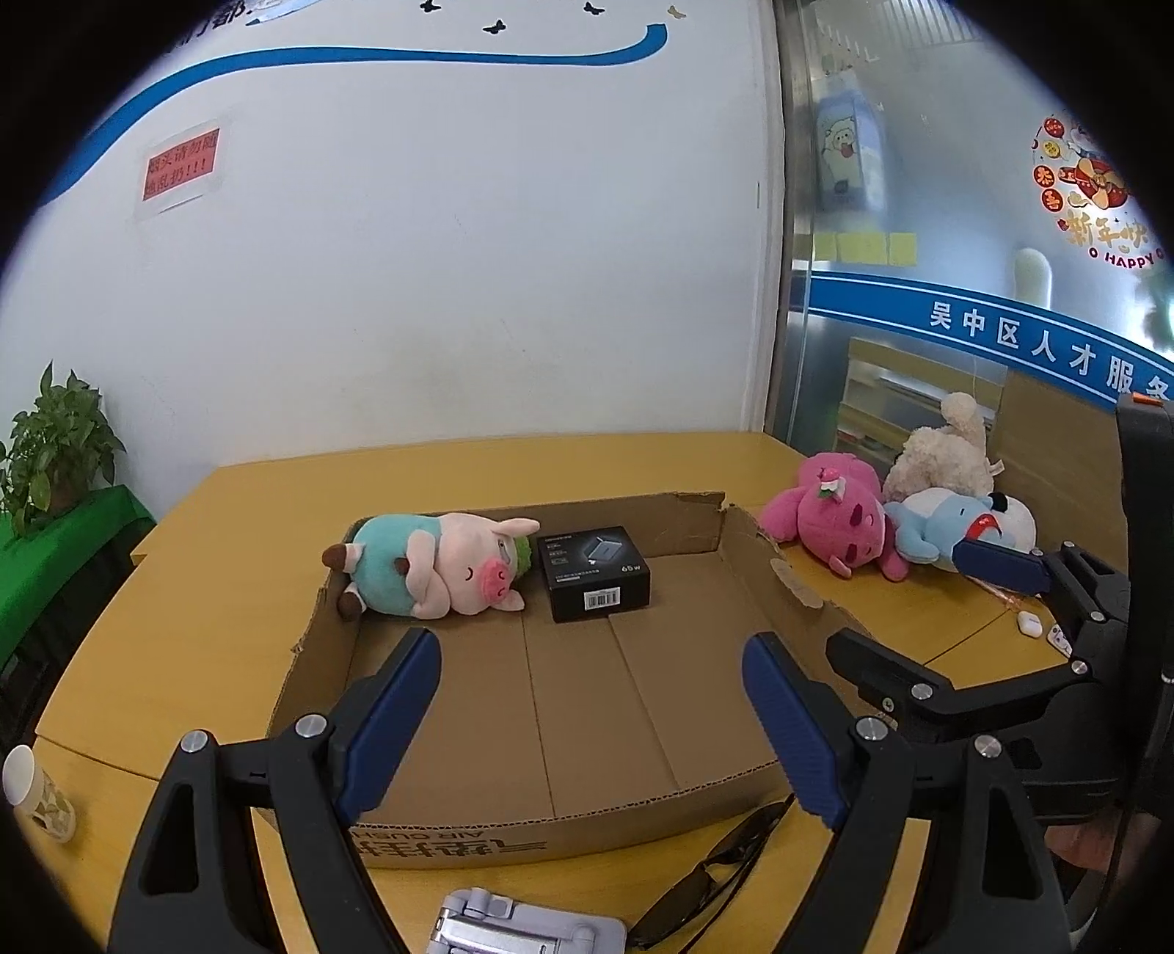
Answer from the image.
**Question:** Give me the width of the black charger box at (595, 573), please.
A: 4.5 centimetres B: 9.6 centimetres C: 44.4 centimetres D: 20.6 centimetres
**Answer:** B

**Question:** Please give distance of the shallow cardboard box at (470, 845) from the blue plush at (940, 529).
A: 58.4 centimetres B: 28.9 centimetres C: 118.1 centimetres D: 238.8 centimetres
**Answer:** A

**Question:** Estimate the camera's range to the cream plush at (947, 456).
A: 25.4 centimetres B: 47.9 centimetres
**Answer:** B

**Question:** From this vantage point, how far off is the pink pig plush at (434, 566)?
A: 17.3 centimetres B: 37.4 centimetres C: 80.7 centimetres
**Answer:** B

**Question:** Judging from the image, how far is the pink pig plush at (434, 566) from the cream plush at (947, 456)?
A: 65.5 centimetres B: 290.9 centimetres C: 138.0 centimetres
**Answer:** A

